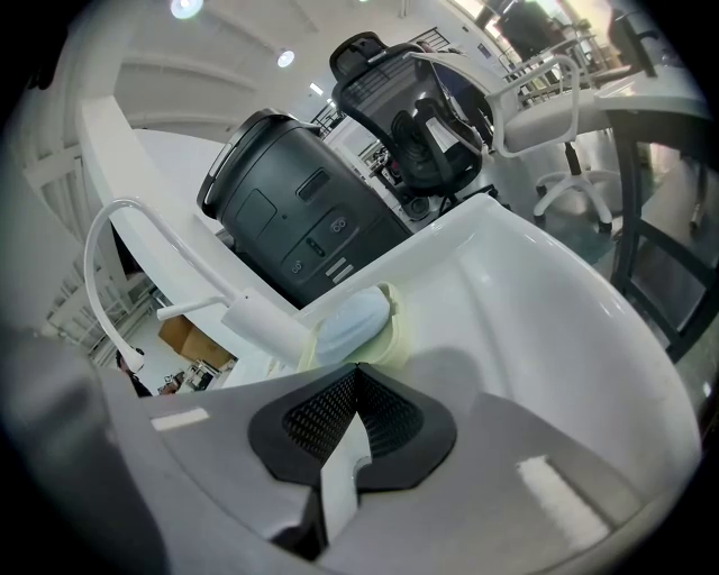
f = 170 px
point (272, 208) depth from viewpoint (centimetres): 52
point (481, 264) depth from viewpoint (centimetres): 10
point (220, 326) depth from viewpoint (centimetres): 46
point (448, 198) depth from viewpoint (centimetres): 91
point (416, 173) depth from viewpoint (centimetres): 68
